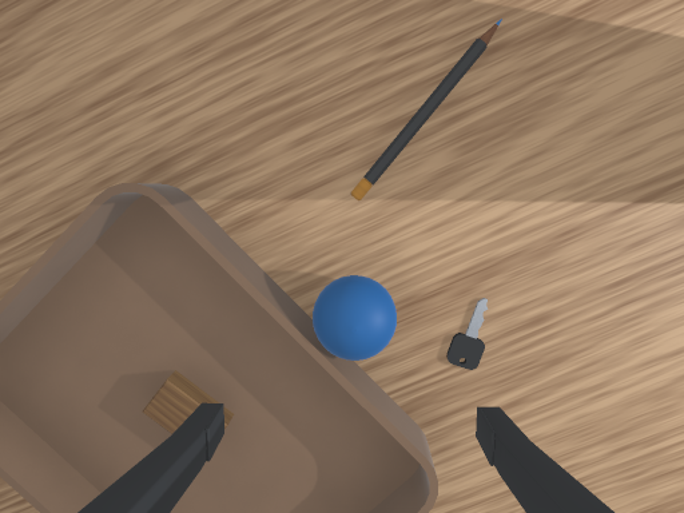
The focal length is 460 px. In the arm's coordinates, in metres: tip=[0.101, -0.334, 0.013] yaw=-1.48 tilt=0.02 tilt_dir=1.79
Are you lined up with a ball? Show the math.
Ball: pixel (354, 317)
Where the gripper would land: (353, 323)
Gap right in the image ≈ 0.000 m
Gap up in the image ≈ 0.004 m
Image right, in the arm's axes = (cos(yaw), sin(yaw)) = (cos(-1.48), sin(-1.48)) = (0.091, -0.996)
Image up, in the arm's axes = (-sin(yaw), cos(yaw)) = (0.996, 0.091)
Move = gap right * image right + gap up * image up = 0.000 * (0.091, -0.996) + 0.004 * (0.996, 0.091) = (0.004, 0.000) m
Goal = tip + move = (0.101, -0.334) + (0.004, 0.000) = (0.105, -0.334) m
Distance to move = sqrt(0.004^2 + 0.000^2) = 0.004 m
Lined up (within 0.02 m)? 0.004 < 0.02, so yes
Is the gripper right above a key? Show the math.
Key: pixel (469, 341)
Where the gripper would land: (353, 323)
Gap right in the image ≈ 0.067 m
Gap up in the image ≈ -0.021 m
Image right, in the arm's axes = (cos(yaw), sin(yaw)) = (cos(-1.48), sin(-1.48)) = (0.091, -0.996)
Image up, in the arm's axes = (-sin(yaw), cos(yaw)) = (0.996, 0.091)
Move = gap right * image right + gap up * image up = 0.067 * (0.091, -0.996) + (-0.021) * (0.996, 0.091) = (-0.015, -0.069) m
Goal = tip + move = (0.101, -0.334) + (-0.015, -0.069) = (0.086, -0.403) m
Distance to move = sqrt((-0.015)^2 + (-0.069)^2) = 0.071 m
Lined up (within 0.02 m)? 0.071 >= 0.02, so no
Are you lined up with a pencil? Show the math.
Pencil: pixel (424, 112)
Where the gripper would land: (353, 323)
Gap right in the image ≈ 0.036 m
Gap up in the image ≈ 0.107 m
Image right, in the arm's axes = (cos(yaw), sin(yaw)) = (cos(-1.48), sin(-1.48)) = (0.091, -0.996)
Image up, in the arm's axes = (-sin(yaw), cos(yaw)) = (0.996, 0.091)
Move = gap right * image right + gap up * image up = 0.036 * (0.091, -0.996) + 0.107 * (0.996, 0.091) = (0.110, -0.026) m
Goal = tip + move = (0.101, -0.334) + (0.110, -0.026) = (0.211, -0.360) m
Distance to move = sqrt(0.110^2 + (-0.026)^2) = 0.113 m
Lined up (within 0.02 m)? 0.113 >= 0.02, so no
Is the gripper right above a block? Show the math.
Block: pixel (178, 402)
Where the gripper would land: (353, 323)
Gap right in the image ≈ -0.101 m
Gap up in the image ≈ -0.057 m
Image right, in the arm's axes = (cos(yaw), sin(yaw)) = (cos(-1.48), sin(-1.48)) = (0.091, -0.996)
Image up, in the arm's axes = (-sin(yaw), cos(yaw)) = (0.996, 0.091)
Move = gap right * image right + gap up * image up = -0.101 * (0.091, -0.996) + (-0.057) * (0.996, 0.091) = (-0.066, 0.095) m
Goal = tip + move = (0.101, -0.334) + (-0.066, 0.095) = (0.035, -0.239) m
Distance to move = sqrt((-0.066)^2 + 0.095^2) = 0.116 m
Lined up (within 0.02 m)? 0.116 >= 0.02, so no
